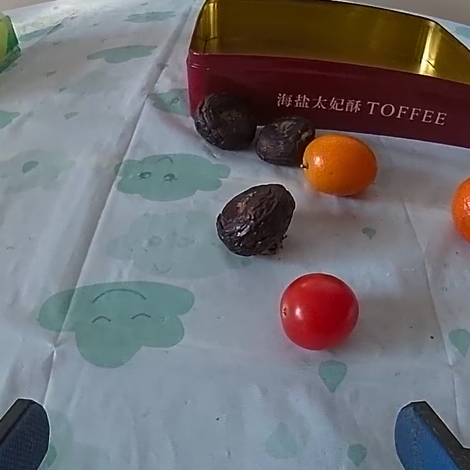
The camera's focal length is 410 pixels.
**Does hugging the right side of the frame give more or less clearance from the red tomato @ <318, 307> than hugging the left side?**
Less.

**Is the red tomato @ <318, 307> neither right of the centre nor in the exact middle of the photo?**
No.

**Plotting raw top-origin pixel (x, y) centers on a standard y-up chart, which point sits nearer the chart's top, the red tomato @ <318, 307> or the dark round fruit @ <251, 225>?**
The red tomato.

